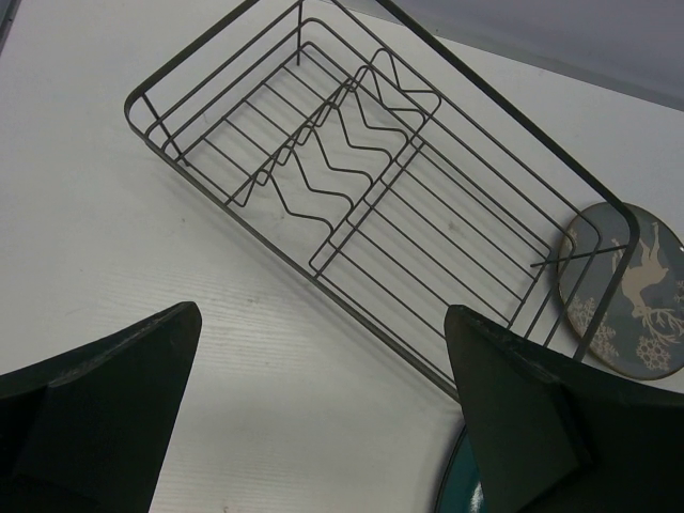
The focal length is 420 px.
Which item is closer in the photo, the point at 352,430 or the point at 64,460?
the point at 64,460

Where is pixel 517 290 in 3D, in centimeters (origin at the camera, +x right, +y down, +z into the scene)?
(20.1, 3.0, 46.5)

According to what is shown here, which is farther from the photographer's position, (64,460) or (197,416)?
(197,416)

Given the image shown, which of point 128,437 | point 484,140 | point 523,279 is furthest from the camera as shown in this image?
point 484,140

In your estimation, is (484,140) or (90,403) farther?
(484,140)

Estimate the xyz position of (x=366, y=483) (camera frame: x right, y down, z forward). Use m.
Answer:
(0.026, 0.204, 0.384)

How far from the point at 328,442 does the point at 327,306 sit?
12.7 centimetres

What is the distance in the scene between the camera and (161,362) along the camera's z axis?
0.118 meters

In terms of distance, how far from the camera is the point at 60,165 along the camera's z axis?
1.269ft

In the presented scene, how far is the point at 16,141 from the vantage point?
383 mm

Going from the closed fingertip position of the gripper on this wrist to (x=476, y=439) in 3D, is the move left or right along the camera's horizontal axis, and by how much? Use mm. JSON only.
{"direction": "right", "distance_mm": 45}

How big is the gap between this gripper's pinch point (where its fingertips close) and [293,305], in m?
0.261

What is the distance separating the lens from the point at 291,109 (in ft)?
1.460

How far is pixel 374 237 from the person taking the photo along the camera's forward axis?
1.440 feet

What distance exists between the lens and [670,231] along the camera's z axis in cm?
52.1

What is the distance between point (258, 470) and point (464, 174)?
374 mm

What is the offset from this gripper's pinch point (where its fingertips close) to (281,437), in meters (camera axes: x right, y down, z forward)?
(-0.045, 0.141, 0.227)

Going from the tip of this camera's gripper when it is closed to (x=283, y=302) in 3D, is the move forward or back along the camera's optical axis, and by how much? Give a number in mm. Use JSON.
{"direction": "forward", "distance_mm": 256}

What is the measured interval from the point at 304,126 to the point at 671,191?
0.509m

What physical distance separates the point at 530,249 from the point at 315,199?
25.5cm

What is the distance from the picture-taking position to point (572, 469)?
0.070m

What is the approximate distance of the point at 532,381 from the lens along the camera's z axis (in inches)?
3.32

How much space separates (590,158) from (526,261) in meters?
0.191

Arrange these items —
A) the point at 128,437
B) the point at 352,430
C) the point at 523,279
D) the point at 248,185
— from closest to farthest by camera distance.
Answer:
1. the point at 128,437
2. the point at 352,430
3. the point at 248,185
4. the point at 523,279

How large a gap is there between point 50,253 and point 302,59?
1.049ft

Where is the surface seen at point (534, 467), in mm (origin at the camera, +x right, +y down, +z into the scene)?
(40, 41, 83)

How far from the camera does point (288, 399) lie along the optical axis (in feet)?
1.266
